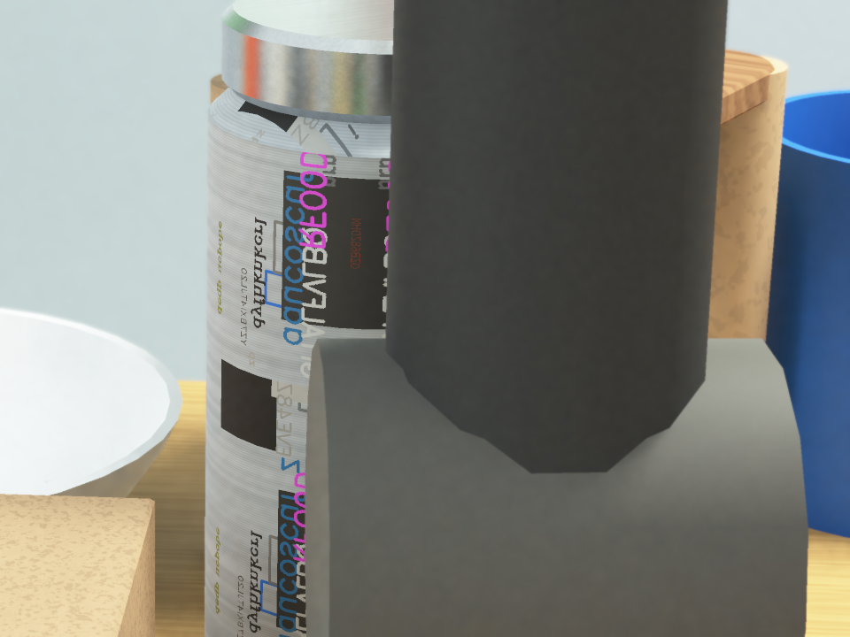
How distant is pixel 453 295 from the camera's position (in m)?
0.348

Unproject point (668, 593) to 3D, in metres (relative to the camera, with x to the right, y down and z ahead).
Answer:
(0.033, 0.038, 0.349)

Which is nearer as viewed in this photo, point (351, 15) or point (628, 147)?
point (628, 147)

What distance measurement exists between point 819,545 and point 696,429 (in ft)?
0.918

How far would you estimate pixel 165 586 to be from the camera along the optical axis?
1.937ft

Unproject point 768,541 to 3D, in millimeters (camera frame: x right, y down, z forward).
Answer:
(47, 31, 350)

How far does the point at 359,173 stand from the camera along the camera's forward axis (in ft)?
1.471

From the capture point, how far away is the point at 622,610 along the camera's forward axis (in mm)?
349

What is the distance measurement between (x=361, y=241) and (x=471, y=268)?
109mm

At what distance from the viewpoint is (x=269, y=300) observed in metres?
0.462

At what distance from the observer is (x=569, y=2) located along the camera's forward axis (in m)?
0.332

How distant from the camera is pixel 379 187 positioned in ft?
1.474

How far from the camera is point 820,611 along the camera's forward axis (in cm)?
58.9

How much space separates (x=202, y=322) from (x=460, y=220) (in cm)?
242.0

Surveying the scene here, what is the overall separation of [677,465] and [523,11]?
0.219 ft

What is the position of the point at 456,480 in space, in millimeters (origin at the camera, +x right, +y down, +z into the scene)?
(4, 22, 348)

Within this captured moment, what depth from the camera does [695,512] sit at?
35.0cm

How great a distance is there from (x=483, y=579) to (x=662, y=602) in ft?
0.082

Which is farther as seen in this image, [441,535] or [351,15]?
[351,15]

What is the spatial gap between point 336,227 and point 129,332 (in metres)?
2.282
